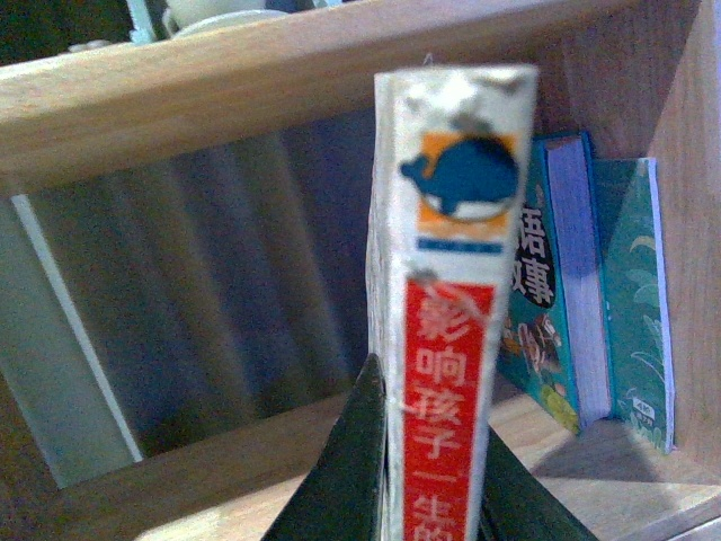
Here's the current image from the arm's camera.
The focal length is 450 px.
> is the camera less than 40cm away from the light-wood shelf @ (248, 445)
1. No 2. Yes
1
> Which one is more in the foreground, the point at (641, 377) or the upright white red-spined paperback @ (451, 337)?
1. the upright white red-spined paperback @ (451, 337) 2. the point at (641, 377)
1
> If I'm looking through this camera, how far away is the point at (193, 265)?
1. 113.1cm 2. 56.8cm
2
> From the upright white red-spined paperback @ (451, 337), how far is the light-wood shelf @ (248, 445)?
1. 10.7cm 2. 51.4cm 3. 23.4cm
2
